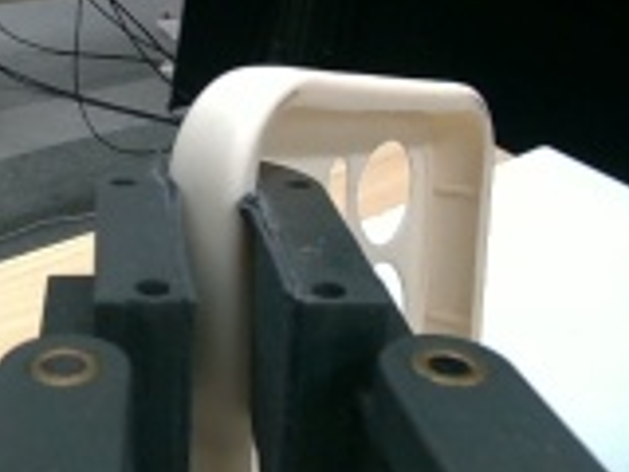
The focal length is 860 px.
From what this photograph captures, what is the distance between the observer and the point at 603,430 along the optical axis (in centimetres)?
47.5

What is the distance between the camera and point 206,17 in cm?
160.1

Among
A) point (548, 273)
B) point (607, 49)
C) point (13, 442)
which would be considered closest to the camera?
point (13, 442)

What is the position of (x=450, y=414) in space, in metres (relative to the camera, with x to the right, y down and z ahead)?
(0.010, 0.013, 0.069)

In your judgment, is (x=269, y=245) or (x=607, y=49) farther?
(x=607, y=49)

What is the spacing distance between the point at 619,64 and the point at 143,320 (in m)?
1.268

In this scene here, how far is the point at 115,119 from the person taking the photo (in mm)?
1994

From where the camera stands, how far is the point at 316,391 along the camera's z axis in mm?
82

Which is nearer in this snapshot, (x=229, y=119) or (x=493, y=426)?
(x=493, y=426)

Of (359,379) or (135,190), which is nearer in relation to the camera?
(359,379)

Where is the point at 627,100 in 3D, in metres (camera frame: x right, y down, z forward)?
(0.413, -0.187, 1.258)

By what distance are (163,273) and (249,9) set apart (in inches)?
62.23

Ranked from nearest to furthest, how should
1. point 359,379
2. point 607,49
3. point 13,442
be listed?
point 13,442 → point 359,379 → point 607,49

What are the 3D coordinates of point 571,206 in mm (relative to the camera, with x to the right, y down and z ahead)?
(177, -22, 656)

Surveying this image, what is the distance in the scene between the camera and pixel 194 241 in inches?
4.06

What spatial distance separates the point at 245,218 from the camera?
99 mm

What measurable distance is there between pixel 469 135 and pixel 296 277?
104mm

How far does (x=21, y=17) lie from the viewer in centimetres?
232.7

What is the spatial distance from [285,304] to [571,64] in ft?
4.246

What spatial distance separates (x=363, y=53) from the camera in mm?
1551

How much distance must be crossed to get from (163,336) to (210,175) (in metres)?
0.031

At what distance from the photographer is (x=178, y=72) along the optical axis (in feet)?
5.507
